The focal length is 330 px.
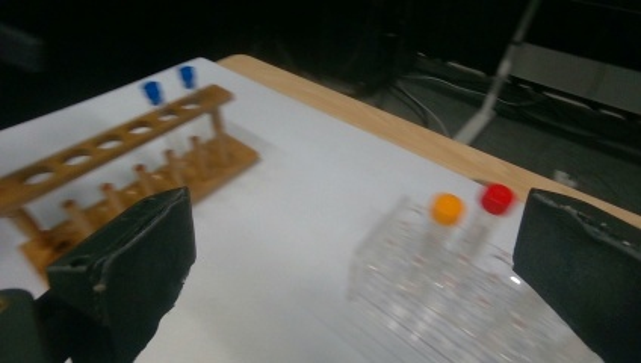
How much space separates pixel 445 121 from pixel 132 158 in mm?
1523

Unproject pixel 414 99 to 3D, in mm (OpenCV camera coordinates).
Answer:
(519, -448, 1796)

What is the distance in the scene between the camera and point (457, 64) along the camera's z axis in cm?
205.9

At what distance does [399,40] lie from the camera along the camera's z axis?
163.2cm

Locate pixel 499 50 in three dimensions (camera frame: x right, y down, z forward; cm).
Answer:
(103.5, -75.1, 188.1)

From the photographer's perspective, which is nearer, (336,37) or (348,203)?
(348,203)

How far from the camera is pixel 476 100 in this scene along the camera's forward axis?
1813mm

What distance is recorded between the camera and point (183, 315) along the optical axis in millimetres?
273

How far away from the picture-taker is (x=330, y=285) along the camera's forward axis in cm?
30.0

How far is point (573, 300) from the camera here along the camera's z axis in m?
0.070

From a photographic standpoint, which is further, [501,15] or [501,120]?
[501,15]

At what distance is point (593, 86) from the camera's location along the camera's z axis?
1.330 metres

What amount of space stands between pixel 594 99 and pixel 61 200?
177.3 centimetres

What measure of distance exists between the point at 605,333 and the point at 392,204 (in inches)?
12.32

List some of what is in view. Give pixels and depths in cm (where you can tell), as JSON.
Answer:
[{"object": "orange cap", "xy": [448, 207], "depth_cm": 21.1}, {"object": "red cap", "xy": [498, 198], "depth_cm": 21.0}, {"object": "clear rack", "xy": [422, 301]}]

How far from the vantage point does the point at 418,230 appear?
261mm

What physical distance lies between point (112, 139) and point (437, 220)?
298mm

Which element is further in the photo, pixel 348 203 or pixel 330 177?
pixel 330 177
